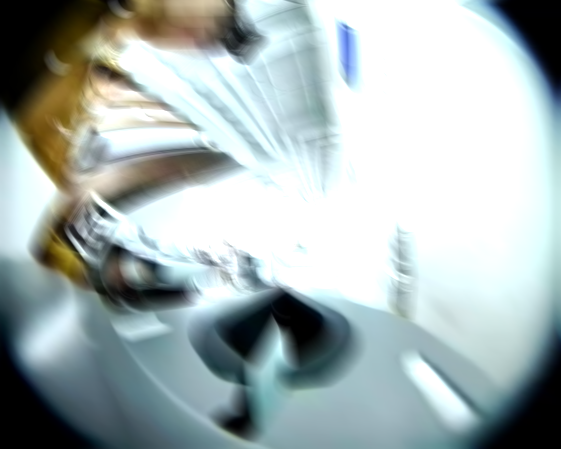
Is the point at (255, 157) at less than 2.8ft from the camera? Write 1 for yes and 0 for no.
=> 0
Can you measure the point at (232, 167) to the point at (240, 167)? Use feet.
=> approximately 0.5ft
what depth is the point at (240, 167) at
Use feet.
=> approximately 6.7ft
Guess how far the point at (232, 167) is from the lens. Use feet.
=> approximately 6.8ft
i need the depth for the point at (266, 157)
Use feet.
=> approximately 6.3ft
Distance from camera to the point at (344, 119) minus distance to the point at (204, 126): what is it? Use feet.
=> approximately -1.7ft
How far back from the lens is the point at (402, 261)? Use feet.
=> approximately 1.0ft
